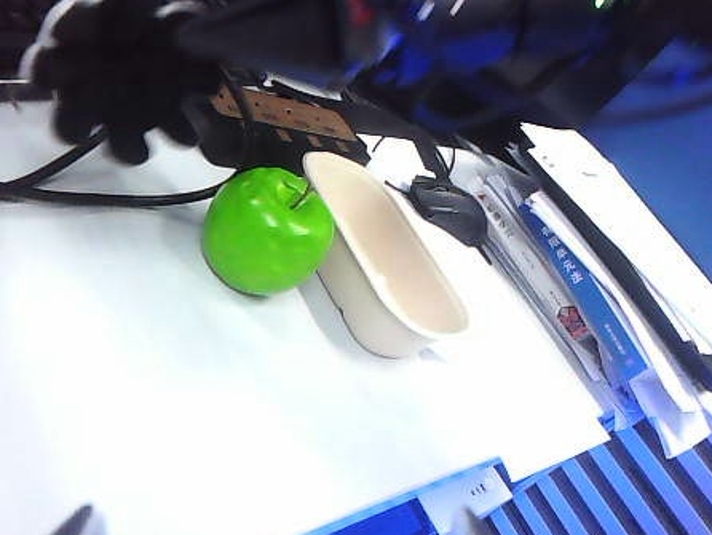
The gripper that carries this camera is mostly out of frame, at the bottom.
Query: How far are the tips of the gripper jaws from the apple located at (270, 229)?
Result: It's 346 millimetres.
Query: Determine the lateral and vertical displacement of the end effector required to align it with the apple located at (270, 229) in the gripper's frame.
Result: The gripper should go 39 millimetres to the left and 133 millimetres down.
